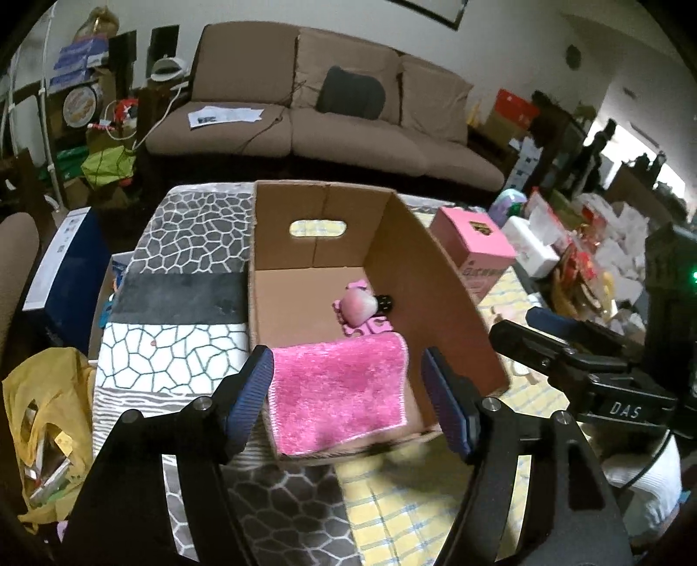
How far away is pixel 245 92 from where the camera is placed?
43.41 inches

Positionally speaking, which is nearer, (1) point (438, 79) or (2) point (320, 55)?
(2) point (320, 55)

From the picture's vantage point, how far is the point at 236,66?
1008 mm

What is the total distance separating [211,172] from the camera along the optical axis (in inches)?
36.25

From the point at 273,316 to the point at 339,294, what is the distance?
0.10 metres

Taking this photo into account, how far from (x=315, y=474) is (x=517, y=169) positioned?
90.64 inches

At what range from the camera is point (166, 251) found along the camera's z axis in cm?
36.9

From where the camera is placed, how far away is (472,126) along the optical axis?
1.52 m

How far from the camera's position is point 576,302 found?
47.1 cm

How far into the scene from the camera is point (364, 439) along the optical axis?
0.831ft

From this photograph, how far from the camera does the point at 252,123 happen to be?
87.0 cm

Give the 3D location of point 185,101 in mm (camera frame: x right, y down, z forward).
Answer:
(-854, -950, 993)

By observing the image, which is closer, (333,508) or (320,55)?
(333,508)

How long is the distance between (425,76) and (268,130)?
3.617ft

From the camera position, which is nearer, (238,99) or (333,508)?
(333,508)

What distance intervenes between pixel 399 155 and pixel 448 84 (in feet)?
2.81

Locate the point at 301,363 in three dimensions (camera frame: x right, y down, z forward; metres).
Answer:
(-0.040, 0.074, 0.231)

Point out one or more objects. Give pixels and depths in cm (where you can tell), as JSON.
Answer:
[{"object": "pink foam toe separator", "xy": [370, 326], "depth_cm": 35.6}, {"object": "open cardboard box", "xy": [440, 270], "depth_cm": 27.8}, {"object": "pink makeup brush", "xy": [361, 307], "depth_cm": 33.8}, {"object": "brown sofa", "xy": [348, 138], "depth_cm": 100.0}, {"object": "patterned grey mat", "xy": [183, 278], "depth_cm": 34.6}, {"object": "yellow bag", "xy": [43, 418]}]
